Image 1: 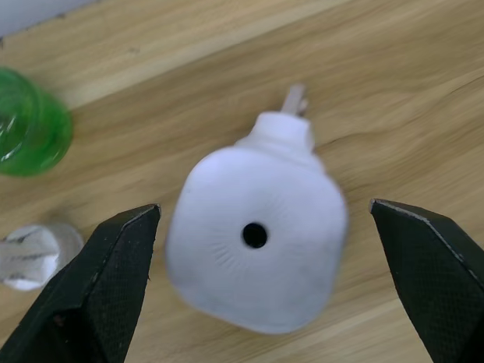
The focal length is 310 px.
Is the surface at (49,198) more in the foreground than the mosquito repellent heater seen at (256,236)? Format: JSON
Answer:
{"answer": false}
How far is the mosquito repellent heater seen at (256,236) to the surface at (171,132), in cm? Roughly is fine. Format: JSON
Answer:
{"answer_cm": 8}
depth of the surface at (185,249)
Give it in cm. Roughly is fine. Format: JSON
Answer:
{"answer_cm": 10}
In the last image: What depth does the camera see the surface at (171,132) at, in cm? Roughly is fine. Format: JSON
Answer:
{"answer_cm": 16}
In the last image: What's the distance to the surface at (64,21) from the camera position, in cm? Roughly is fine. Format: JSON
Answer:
{"answer_cm": 17}
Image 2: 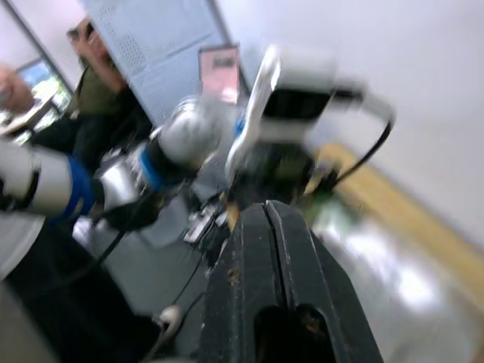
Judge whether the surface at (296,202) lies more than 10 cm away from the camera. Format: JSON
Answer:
{"answer": true}
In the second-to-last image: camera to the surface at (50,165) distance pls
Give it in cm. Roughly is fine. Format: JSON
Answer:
{"answer_cm": 15}
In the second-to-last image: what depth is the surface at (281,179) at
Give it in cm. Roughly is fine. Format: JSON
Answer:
{"answer_cm": 10}
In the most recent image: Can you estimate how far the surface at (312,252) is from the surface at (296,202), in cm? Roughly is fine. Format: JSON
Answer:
{"answer_cm": 18}
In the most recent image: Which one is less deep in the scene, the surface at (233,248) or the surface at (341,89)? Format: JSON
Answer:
{"answer": "surface at (233,248)"}
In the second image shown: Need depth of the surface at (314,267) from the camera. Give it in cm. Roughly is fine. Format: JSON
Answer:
{"answer_cm": 7}
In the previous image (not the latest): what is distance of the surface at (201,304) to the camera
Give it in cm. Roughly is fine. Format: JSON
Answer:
{"answer_cm": 10}
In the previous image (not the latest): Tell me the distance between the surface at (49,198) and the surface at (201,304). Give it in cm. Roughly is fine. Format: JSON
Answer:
{"answer_cm": 11}
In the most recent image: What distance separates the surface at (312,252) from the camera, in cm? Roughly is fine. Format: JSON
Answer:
{"answer_cm": 7}
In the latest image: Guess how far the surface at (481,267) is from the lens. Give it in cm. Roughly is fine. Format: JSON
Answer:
{"answer_cm": 40}
